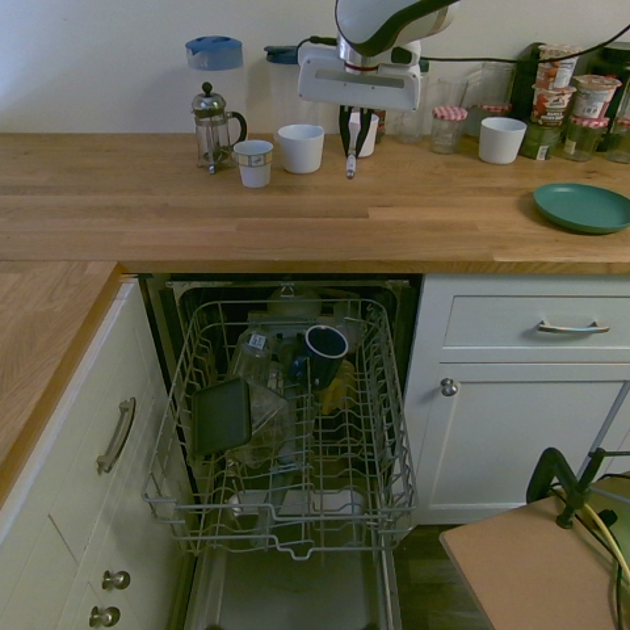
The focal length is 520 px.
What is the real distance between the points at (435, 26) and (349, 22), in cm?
12.7
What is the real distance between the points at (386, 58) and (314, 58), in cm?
11.4
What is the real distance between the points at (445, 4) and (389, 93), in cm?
26.2
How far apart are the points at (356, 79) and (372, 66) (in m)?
0.036
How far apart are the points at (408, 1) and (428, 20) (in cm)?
8.8
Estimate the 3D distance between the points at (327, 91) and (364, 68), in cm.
7.3
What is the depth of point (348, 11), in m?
0.632
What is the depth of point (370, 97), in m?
0.840
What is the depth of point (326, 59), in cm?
80.9
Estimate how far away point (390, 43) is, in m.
0.643
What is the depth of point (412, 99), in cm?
82.9
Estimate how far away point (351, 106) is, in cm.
86.4
